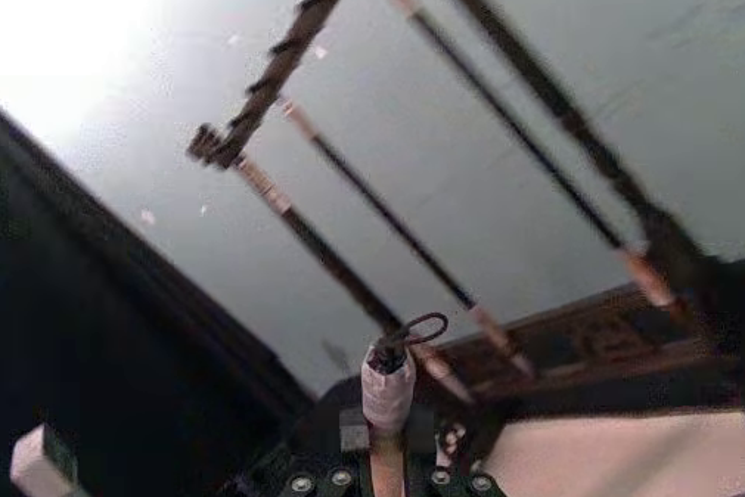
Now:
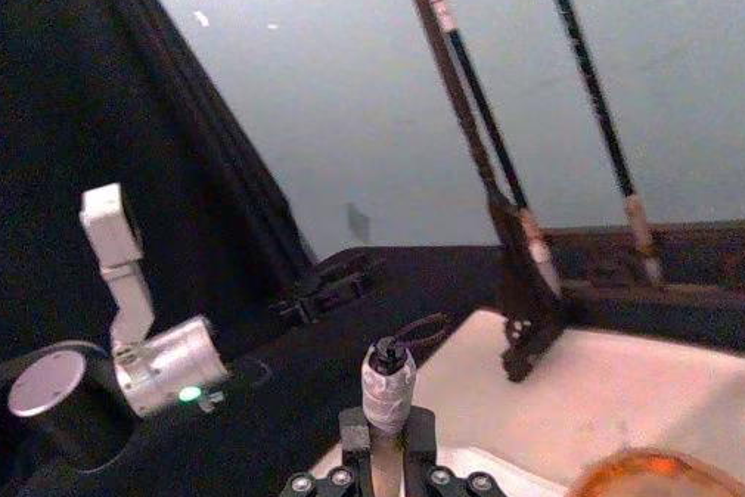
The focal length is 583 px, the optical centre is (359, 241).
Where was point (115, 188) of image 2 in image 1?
[39, 433]
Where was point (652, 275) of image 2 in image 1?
[524, 368]
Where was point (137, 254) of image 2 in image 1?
[67, 488]
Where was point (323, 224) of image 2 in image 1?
[312, 363]
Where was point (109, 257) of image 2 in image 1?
[46, 496]
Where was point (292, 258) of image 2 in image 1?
[293, 406]
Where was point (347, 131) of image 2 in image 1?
[295, 280]
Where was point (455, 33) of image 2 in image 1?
[290, 210]
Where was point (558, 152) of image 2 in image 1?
[462, 254]
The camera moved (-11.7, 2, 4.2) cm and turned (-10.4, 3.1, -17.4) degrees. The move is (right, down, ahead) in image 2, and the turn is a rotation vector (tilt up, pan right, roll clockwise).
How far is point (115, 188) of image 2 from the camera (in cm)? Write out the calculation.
In image 1: (39, 433)
Lens distortion: small
Without the rotation = (39, 433) rotated by (10.4, -3.1, 17.4) degrees = (-21, 219)
Disparity in x = -21 - 115 = -136 px
Pixels from centre = -21 - 359 = -380 px
Depth = (focal length × move right - pixels from centre × move ahead) / disparity = (583 × (-11.7) - (-380) × 4.2) / (-136) = (-6821.1 - (-1596)) / (-136) = -5225.1 / (-136) = 38.4 cm
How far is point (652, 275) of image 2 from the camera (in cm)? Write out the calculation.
In image 1: (524, 368)
Lens distortion: small
Without the rotation = (524, 368) rotated by (10.4, -3.1, 17.4) degrees = (459, 298)
Disparity in x = 459 - 652 = -193 px
Pixels from centre = 459 - 359 = 100 px
Depth = (focal length × move right - pixels from centre × move ahead) / disparity = (583 × (-11.7) - 100 × 4.2) / (-193) = (-6821.1 - 420) / (-193) = -7241.1 / (-193) = 37.5 cm
